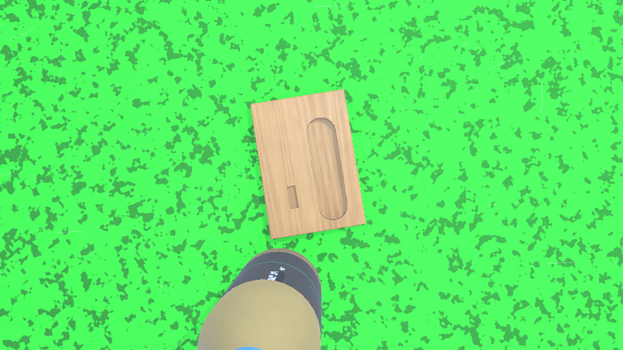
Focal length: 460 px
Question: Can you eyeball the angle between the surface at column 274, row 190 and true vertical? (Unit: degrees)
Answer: 90

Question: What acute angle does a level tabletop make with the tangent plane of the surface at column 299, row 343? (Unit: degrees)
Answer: 59

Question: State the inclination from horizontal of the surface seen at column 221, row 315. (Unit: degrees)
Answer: 59

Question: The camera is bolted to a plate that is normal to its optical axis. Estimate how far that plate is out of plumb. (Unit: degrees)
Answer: 88

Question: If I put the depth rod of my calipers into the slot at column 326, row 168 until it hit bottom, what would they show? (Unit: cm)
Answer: 0.6

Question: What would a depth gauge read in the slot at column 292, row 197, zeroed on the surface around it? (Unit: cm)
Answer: 0.3

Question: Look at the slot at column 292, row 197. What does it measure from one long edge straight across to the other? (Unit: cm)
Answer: 0.6

